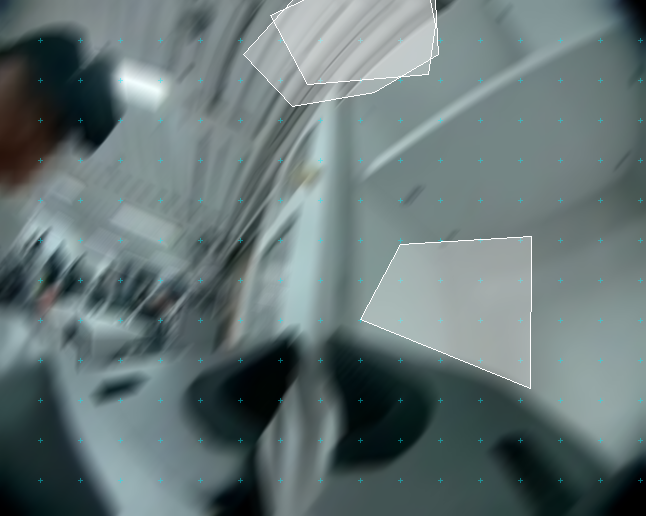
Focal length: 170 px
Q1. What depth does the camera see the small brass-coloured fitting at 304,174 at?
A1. Looks like 15.5 cm.

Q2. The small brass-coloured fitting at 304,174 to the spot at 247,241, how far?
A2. About 261.8 cm apart.

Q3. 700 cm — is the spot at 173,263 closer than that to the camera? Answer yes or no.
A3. yes

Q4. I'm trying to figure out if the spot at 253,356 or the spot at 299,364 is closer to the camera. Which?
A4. The spot at 253,356, I think.

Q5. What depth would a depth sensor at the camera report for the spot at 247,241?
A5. 251.2 cm, roughly.

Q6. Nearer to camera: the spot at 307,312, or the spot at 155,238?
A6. The spot at 307,312 is the nearer one.

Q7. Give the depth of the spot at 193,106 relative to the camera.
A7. About 91.5 cm.

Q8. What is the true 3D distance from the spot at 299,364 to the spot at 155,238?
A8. I'd say 487.4 cm.

